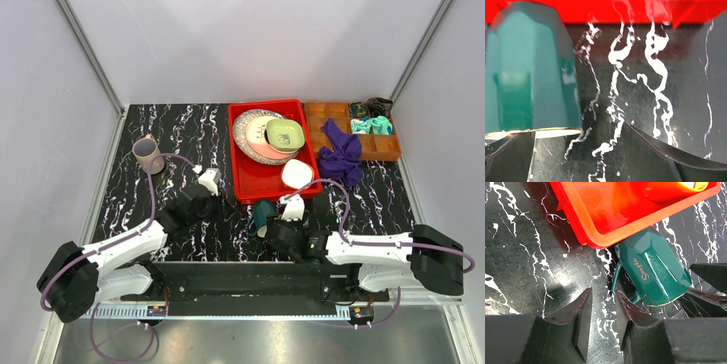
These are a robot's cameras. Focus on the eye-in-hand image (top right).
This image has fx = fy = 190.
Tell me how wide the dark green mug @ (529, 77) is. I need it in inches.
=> 2.8 in
